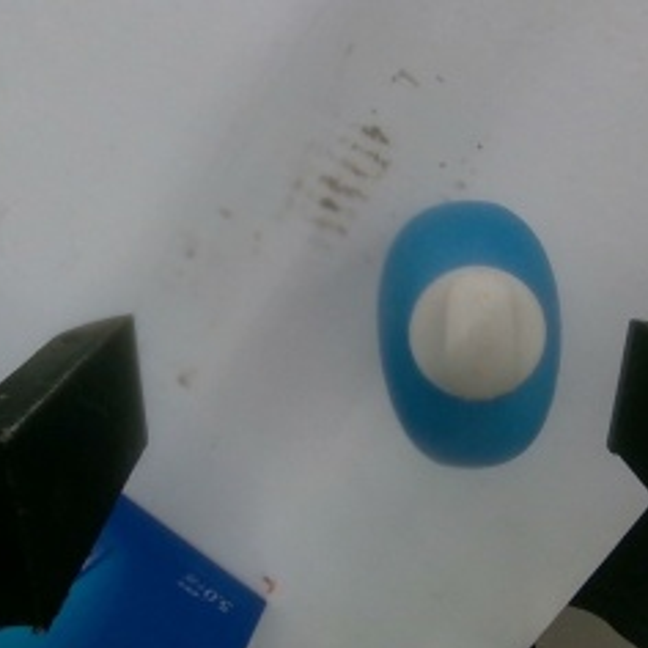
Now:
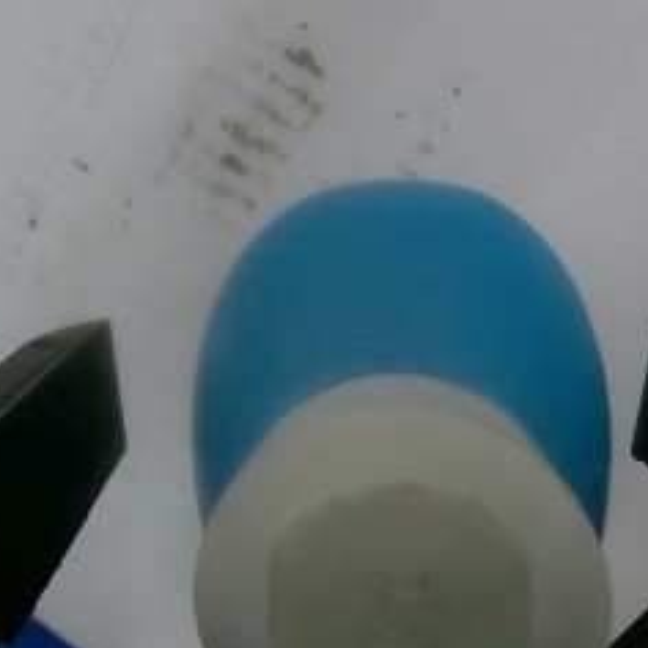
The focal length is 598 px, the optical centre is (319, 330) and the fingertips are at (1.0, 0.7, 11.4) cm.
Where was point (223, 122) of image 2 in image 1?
[322, 177]
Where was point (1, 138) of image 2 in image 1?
[169, 199]
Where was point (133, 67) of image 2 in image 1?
[259, 146]
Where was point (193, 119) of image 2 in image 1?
[301, 177]
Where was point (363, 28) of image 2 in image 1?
[414, 110]
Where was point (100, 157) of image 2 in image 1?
[237, 207]
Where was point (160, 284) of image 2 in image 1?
[282, 290]
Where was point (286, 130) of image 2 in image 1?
[365, 180]
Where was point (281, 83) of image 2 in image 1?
[360, 149]
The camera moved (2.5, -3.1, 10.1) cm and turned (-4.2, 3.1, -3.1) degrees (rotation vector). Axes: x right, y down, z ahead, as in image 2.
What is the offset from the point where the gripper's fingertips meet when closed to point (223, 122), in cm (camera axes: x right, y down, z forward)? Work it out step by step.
Match in image 1: (322, 177)
Lens distortion: small
Corrected for the turn = (322, 177) rotated by (4.2, -3.1, 3.1) degrees = (299, 129)
Disparity in x = 299 − 223 = 76 px
Pixels from centre = 299 − 319 = -20 px
Depth = (focal length × move right − pixels from centre × move ahead) / disparity = (598 × 2.5 − (-20) × 10.1) / 76 = (1495 − (-202)) / 76 = 1697 / 76 = 22.3 cm
Right of the camera = (x − centre x) × depth / focal length = (223 − 319) × 22.3 / 598 = -3.6 cm
Down from the camera = (y − centre y) × depth / focal length = (122 − 330) × 22.3 / 598 = -7.8 cm
Offset = (right, down, depth) − fingertips = (-3.6, -7.8, 22.3) − (1.0, 0.7, 11.4) = (-4.6, -8.5, 10.9) cm
Between the fingers? no
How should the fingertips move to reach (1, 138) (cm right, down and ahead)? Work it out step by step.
Match in image 1: (169, 199)
Lens distortion: small
Corrected for the turn = (169, 199) rotated by (4.2, -3.1, 3.1) degrees = (140, 141)
Disparity in x = 140 − 1 = 139 px
Pixels from centre = 140 − 319 = -179 px
Depth = (focal length × move right − pixels from centre × move ahead) / disparity = (598 × 2.5 − (-179) × 10.1) / 139 = (1495 − (-1807.9)) / 139 = 3302.9 / 139 = 23.8 cm
Right of the camera ≈ -12.8 cm
Down from the camera ≈ -7.7 cm
Offset = (right, down, depth) − fingertips = (-12.8, -7.7, 23.8) − (1.0, 0.7, 11.4) = (-13.8, -8.4, 12.4) cm
Between the fingers? no
